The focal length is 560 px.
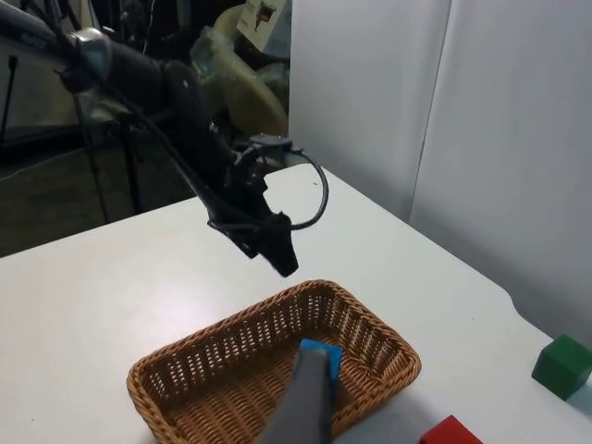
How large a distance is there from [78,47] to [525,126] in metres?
0.615

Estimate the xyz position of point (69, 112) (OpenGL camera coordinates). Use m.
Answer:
(-1.064, 0.596, -2.688)

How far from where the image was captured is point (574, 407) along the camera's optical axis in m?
0.693

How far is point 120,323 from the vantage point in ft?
2.522

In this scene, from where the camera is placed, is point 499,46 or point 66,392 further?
point 499,46

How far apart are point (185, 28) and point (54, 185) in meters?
1.049

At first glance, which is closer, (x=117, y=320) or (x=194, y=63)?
(x=117, y=320)

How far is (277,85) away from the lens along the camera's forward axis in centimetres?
209.1

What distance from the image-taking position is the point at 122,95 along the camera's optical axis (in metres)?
0.473

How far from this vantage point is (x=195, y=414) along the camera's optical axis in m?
0.647

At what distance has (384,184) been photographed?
110.1 centimetres

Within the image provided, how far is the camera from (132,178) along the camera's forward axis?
75.02 inches

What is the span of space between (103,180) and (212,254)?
187.6 cm

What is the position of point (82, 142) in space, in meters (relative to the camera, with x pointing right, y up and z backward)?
(-1.048, 0.472, -2.805)

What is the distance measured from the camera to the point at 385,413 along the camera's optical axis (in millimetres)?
670

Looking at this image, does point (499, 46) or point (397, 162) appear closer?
point (499, 46)

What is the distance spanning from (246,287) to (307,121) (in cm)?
54.2

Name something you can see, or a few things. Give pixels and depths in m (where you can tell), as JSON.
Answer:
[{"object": "blue cube", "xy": [336, 362]}, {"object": "basket", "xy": [370, 332], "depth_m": 0.708}]
